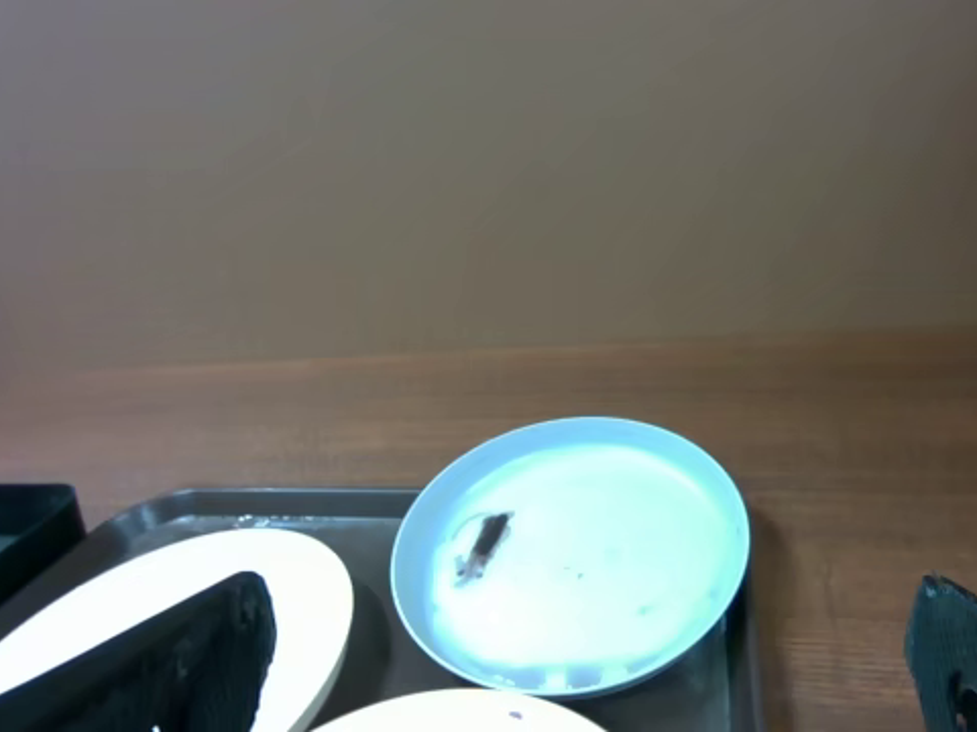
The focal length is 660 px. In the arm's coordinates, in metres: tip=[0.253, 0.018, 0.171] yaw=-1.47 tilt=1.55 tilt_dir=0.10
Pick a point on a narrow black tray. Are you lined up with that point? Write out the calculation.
Narrow black tray: at (703, 698)
Where the gripper would land if lowered straight down: below the image
Gap right in the image ≈ 0.029 m
Gap up in the image ≈ 0.121 m
Image right, in the arm's axes = (cos(yaw), sin(yaw)) = (cos(-1.47), sin(-1.47)) = (0.101, -0.995)
Image up, in the arm's axes = (-sin(yaw), cos(yaw)) = (0.995, 0.101)
Move = gap right × image right + gap up × image up = 0.029 × (0.101, -0.995) + 0.121 × (0.995, 0.101) = (0.123, -0.017) m
Goal = tip + move = (0.253, 0.018) + (0.123, -0.017) = (0.376, 0.001) m
Length of the move = √(0.123² + (-0.017)²) = 0.124 m
Lined up (within 0.02 m)? 0.124 ≥ 0.02, so no
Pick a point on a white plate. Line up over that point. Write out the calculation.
White plate: at (296, 562)
Where the gripper would land if lowered straight down: below the image
Gap right in the image ≈ -0.182 m
Gap up in the image ≈ 0.210 m
Image right, in the arm's axes = (cos(yaw), sin(yaw)) = (cos(-1.47), sin(-1.47)) = (0.101, -0.995)
Image up, in the arm's axes = (-sin(yaw), cos(yaw)) = (0.995, 0.101)
Move = gap right × image right + gap up × image up = -0.182 × (0.101, -0.995) + 0.210 × (0.995, 0.101) = (0.191, 0.202) m
Goal = tip + move = (0.253, 0.018) + (0.191, 0.202) = (0.444, 0.220) m
Length of the move = √(0.191² + 0.202²) = 0.278 m
Lined up to begin with (within 0.02 m)? 0.278 ≥ 0.02, so no
